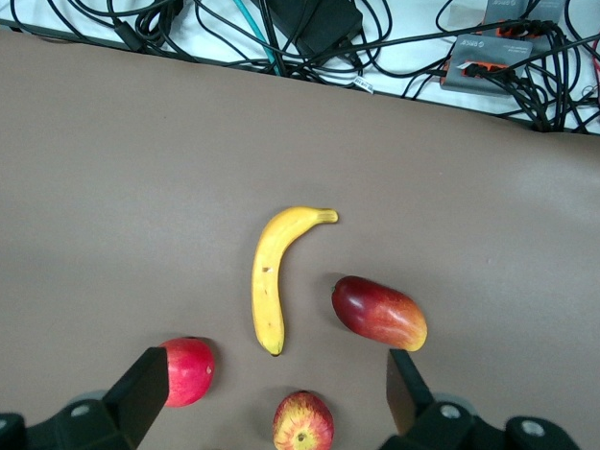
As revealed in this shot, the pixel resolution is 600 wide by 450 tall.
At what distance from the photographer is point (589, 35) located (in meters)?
0.497

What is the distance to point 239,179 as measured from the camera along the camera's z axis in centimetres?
49.2

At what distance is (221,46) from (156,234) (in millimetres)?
274

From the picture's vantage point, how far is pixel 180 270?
1.588ft

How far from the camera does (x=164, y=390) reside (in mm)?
149

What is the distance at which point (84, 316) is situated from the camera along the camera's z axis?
48.1 cm

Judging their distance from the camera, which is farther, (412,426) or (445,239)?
(445,239)

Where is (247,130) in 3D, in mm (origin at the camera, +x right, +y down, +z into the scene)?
(-71, -126, 498)

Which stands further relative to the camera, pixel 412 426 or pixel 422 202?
pixel 422 202

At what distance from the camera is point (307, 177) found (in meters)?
0.491

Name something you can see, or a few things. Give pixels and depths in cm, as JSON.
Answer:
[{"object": "banana", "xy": [273, 276], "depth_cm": 44.7}, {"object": "mango", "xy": [379, 312], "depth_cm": 41.8}]

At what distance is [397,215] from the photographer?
483 millimetres

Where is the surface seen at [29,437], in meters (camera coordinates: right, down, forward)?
(-0.073, 0.057, 0.099)

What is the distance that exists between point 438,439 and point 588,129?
1.870ft

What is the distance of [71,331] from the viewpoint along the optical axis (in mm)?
480

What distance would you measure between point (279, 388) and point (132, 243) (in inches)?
10.53

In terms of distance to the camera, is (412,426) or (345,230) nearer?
(412,426)

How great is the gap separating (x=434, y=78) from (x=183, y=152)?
355mm
